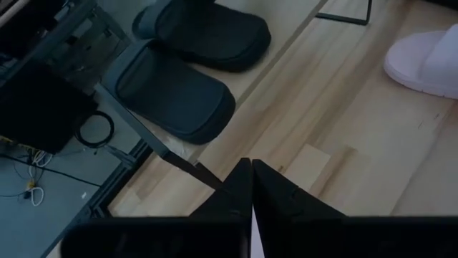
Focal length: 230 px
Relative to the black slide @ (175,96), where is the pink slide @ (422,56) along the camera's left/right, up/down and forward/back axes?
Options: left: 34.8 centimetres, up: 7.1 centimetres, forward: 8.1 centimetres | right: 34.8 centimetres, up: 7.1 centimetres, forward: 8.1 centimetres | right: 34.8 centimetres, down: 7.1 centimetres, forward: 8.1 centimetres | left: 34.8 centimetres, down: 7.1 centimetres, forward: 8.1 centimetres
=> right: 34.8 centimetres, up: 7.1 centimetres, forward: 8.1 centimetres
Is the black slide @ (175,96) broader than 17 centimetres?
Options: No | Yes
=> No
